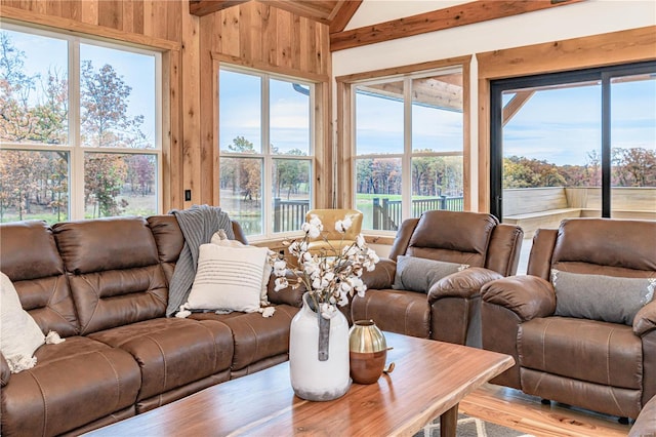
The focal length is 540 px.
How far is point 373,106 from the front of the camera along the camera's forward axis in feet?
20.3

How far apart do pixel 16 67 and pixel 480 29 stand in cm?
394

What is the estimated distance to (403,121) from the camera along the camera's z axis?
5918 millimetres

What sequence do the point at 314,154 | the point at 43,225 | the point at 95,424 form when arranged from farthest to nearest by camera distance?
the point at 314,154 > the point at 43,225 > the point at 95,424

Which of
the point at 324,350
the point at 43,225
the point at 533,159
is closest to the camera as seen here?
the point at 324,350

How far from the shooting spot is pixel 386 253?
5980 mm

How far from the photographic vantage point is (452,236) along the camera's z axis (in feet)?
13.3

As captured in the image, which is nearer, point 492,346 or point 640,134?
point 492,346

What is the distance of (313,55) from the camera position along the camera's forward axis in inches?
241

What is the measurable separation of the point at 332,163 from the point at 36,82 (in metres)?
3.26

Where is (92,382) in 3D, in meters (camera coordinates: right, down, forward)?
(-0.99, 0.69, 2.29)

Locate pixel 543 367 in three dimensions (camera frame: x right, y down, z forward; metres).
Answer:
(1.17, 0.81, 2.95)

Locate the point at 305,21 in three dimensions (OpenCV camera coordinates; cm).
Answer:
(-24, -219, 602)

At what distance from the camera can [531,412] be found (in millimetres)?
2973

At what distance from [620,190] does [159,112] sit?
4.02 metres

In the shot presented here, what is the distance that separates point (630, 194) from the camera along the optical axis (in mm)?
4578

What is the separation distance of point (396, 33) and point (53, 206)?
12.2 ft

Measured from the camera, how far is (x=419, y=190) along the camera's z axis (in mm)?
5844

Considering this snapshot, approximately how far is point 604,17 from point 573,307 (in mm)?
2641

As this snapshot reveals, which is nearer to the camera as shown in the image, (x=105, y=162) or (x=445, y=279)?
(x=445, y=279)

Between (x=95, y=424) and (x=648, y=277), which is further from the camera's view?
(x=648, y=277)

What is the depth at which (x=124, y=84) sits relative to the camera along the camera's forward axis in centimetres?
448

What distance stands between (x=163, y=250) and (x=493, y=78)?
135 inches
